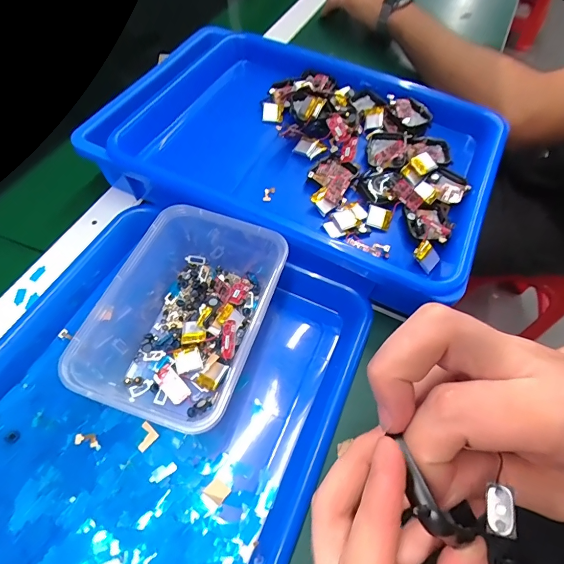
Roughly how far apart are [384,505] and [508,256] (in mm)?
704

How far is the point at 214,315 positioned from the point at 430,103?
32.5 centimetres

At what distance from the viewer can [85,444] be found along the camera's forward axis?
0.893 feet

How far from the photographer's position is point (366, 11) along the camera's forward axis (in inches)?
22.34

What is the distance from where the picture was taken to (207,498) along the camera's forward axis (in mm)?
260

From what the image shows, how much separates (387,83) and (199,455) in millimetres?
409

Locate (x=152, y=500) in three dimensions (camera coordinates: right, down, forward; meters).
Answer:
(-0.086, 0.146, 0.255)

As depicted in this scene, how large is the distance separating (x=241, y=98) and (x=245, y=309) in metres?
0.248

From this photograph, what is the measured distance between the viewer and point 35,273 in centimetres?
35.0

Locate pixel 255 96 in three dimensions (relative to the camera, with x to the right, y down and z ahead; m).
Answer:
(-0.029, -0.207, 0.427)

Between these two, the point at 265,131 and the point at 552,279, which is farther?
the point at 552,279

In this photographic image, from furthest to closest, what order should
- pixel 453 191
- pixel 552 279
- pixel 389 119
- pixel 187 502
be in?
pixel 552 279 > pixel 389 119 > pixel 453 191 > pixel 187 502

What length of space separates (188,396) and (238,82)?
1.167 feet

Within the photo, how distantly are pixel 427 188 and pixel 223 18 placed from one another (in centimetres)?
115.4

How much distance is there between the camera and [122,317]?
32.6cm

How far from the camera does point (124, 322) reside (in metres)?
0.324

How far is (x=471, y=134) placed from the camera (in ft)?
1.343

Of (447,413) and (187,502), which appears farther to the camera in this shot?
(187,502)

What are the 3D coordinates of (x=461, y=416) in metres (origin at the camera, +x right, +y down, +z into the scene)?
(0.061, 0.045, 0.129)

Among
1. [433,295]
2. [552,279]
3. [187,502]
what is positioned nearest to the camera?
[187,502]

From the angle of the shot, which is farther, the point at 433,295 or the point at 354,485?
the point at 433,295

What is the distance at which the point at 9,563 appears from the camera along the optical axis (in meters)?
0.232

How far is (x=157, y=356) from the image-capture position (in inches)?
11.95
